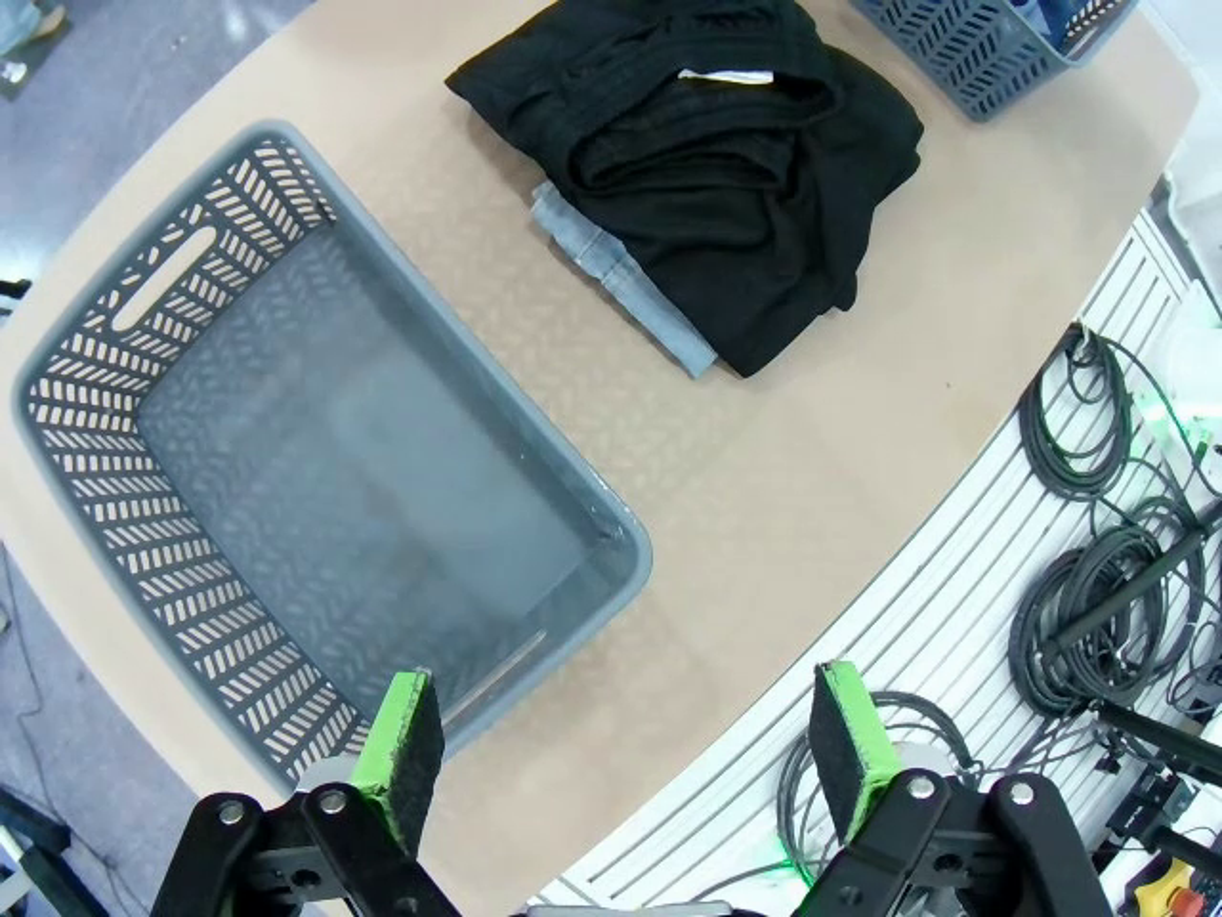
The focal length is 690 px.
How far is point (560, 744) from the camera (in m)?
0.423
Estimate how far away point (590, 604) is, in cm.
32.0
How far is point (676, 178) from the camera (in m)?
0.367
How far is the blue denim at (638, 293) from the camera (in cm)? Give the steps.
Real size ~ 15.4 cm
Opposite edges: (535, 190), (709, 364)
Size in pixels = sqrt((709 - 535)**2 + (364 - 190)**2) = 246 px
Depth = focal length * real size / size in pixels = 690 * 15.4 / 246 = 43.2 cm
